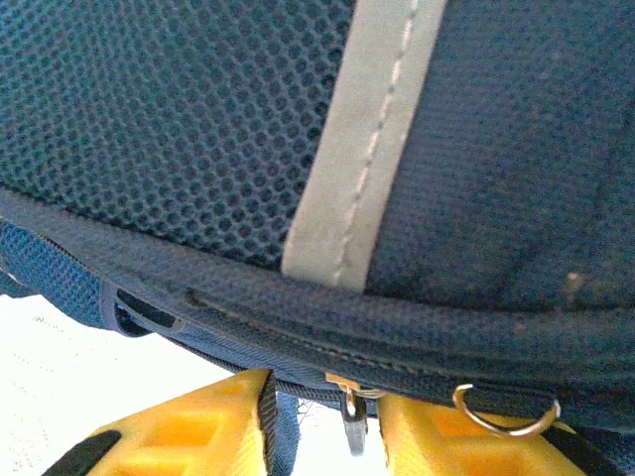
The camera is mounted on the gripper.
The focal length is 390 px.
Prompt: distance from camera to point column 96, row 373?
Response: 9.1 in.

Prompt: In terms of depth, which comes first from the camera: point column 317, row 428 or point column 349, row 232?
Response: Point column 349, row 232.

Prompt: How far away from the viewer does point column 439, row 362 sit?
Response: 2.4 in.

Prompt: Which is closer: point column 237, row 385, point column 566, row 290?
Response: Point column 566, row 290.

